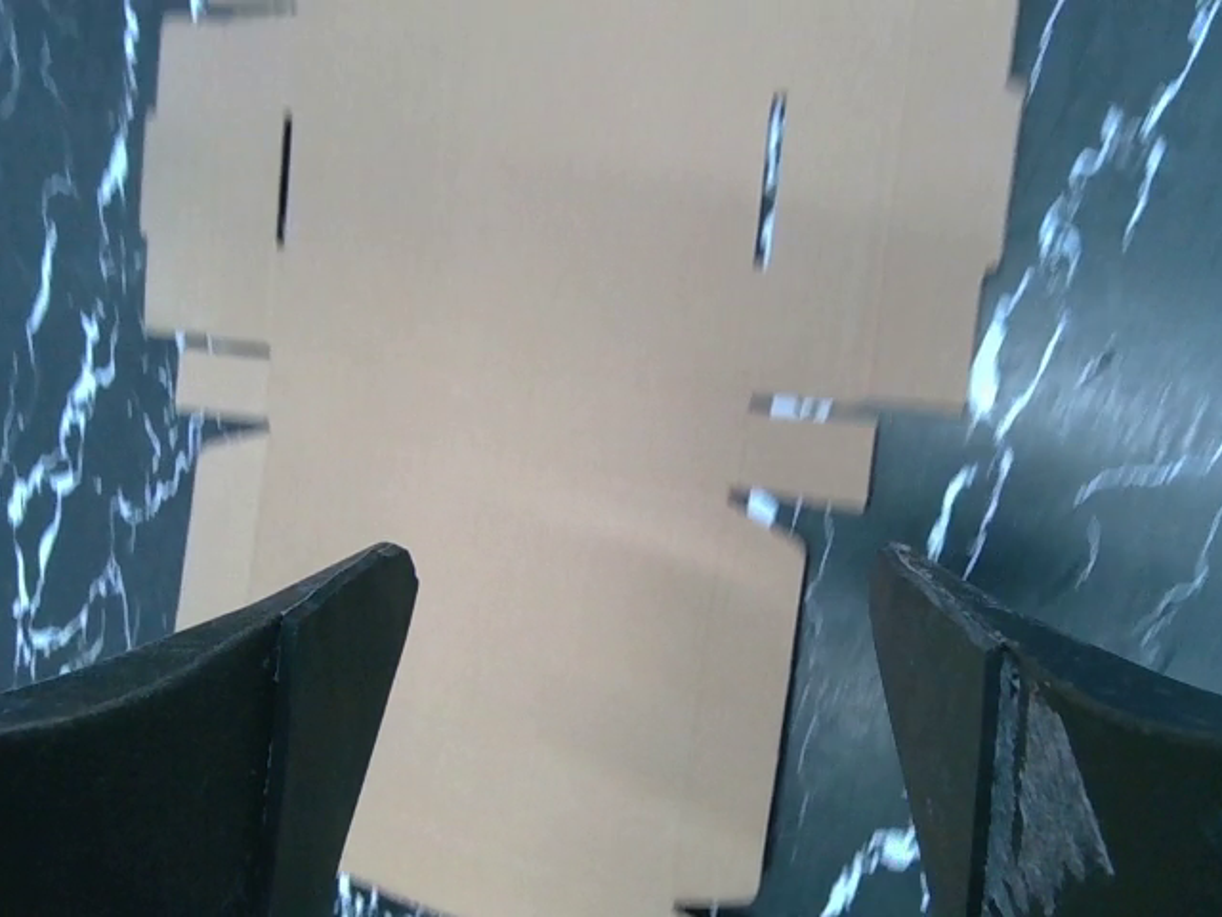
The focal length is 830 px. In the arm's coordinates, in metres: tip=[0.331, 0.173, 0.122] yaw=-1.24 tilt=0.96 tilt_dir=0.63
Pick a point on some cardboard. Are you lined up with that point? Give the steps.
Cardboard: at (522, 319)
Spot straight below the gripper: (789, 532)
Offset right in the picture ≈ -0.092 m
Offset up in the picture ≈ 0.072 m
Picture right, in the arm's axes = (cos(yaw), sin(yaw)) = (cos(-1.24), sin(-1.24)) = (0.325, -0.946)
Picture up, in the arm's axes = (-sin(yaw), cos(yaw)) = (0.946, 0.325)
Move = offset right × picture right + offset up × picture up = -0.092 × (0.325, -0.946) + 0.072 × (0.946, 0.325) = (0.038, 0.110) m
New position = tip + move = (0.331, 0.173) + (0.038, 0.110) = (0.369, 0.283) m
Distance to move = √(0.038² + 0.110²) = 0.116 m
Lined up (within 0.02 m)? 0.116 ≥ 0.02, so no
